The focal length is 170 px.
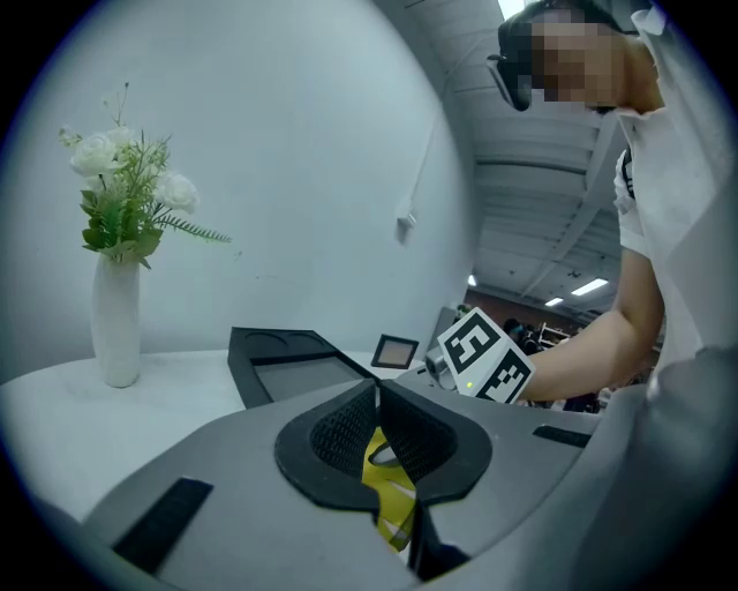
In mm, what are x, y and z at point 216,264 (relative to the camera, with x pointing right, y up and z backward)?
(-319, 60, -282)

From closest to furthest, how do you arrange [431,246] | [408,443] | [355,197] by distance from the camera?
[408,443]
[355,197]
[431,246]

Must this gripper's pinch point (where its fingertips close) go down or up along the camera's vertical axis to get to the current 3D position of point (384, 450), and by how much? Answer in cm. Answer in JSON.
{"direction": "down", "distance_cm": 19.4}

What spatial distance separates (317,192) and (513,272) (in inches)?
178.55

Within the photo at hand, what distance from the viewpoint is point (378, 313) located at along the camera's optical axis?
2.533ft

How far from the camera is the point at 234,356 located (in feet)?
0.824

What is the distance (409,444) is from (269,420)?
0.069m

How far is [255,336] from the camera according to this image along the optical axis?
29.6 cm

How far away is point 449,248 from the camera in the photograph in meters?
1.276

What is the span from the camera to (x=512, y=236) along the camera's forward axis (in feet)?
7.756

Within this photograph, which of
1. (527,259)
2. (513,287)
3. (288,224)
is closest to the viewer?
(288,224)

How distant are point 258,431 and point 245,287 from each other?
1.274ft

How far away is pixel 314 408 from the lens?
0.069 meters

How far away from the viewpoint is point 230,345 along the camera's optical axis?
276mm

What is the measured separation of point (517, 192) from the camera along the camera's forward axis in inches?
61.50

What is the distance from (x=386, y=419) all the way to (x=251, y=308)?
0.402m

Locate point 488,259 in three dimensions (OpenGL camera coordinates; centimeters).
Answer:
(253.2, 77.5, -339.2)

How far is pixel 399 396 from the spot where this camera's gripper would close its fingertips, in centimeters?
2.6

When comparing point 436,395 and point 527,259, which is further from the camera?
point 527,259

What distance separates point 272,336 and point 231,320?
117 mm

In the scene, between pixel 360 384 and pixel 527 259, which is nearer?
pixel 360 384

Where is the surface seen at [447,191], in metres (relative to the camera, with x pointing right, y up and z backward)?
(0.494, 0.682, -1.001)

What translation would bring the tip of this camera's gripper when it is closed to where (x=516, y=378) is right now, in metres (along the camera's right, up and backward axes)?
(0.118, -0.021, -0.010)

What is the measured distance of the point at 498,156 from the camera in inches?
47.91

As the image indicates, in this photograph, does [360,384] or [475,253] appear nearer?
[360,384]

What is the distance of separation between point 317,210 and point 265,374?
399 mm

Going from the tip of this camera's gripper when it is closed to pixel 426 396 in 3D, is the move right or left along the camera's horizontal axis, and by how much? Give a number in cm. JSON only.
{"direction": "right", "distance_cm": 2.0}
